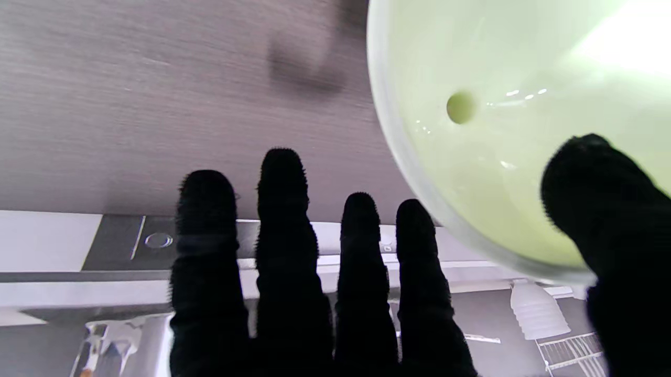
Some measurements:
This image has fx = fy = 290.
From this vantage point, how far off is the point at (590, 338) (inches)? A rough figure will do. 18 inches from the camera.
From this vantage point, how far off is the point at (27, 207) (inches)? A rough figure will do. 11 inches from the camera.
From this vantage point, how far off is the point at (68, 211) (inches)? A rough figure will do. 12 inches from the camera.
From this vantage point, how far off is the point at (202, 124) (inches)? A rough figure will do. 7 inches from the camera.
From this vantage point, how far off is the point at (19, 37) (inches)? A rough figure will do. 5 inches from the camera.
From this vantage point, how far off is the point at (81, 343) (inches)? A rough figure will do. 10 inches from the camera.
